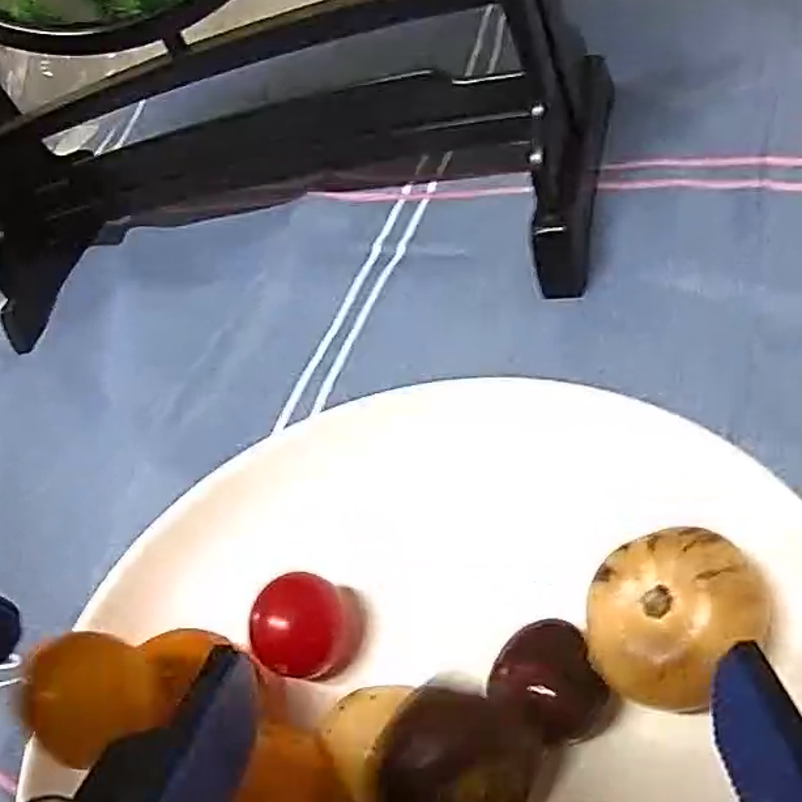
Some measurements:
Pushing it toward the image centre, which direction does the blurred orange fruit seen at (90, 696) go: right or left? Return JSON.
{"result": "right"}
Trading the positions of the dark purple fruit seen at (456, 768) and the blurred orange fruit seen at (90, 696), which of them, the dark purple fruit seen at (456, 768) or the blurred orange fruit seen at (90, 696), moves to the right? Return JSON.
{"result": "the blurred orange fruit"}
